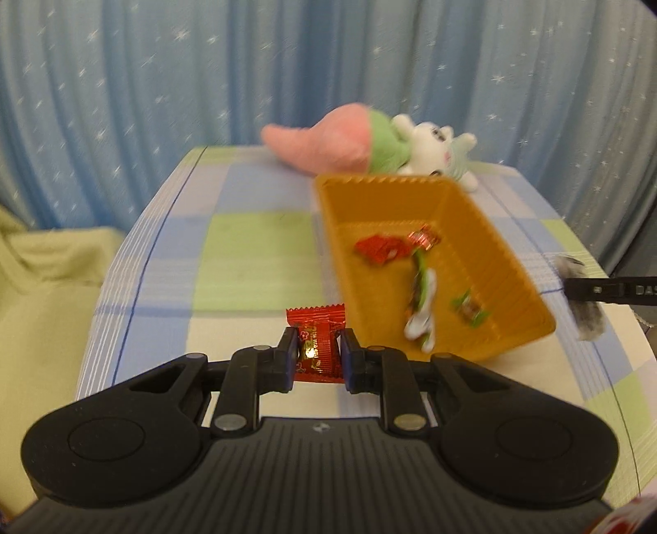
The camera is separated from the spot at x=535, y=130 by 688 millimeters.
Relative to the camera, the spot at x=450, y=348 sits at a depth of 294 millimeters.
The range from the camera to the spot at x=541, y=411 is 53 millimeters.
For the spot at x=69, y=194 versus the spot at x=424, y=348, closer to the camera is the spot at x=424, y=348.
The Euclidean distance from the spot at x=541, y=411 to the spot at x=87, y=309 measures 962 millimeters.
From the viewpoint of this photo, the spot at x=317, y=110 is 673 millimeters away.
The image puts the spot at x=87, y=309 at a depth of 682 millimeters.
